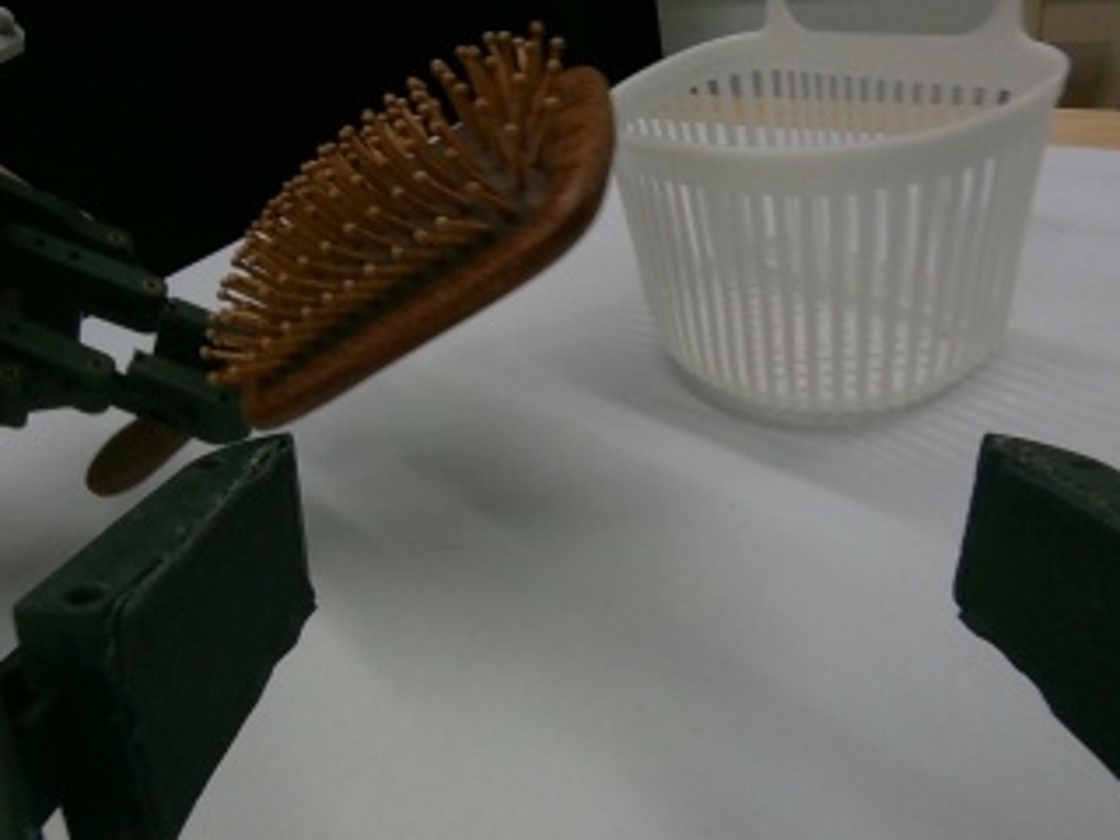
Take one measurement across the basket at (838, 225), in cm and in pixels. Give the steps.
Actual size ≈ 11.8 cm
Edges: (628, 211), (1030, 211)
Apparent size = 1030 − 628 = 402 px
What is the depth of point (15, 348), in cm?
21.4
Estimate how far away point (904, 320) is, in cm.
22.1
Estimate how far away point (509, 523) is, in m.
0.249
